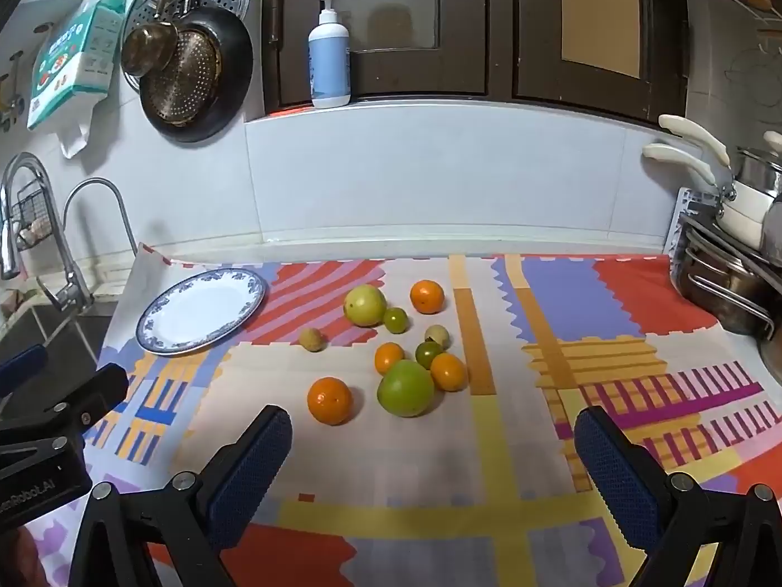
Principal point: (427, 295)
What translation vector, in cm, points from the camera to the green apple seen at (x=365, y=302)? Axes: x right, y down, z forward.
(-7.7, -0.3, 38.2)
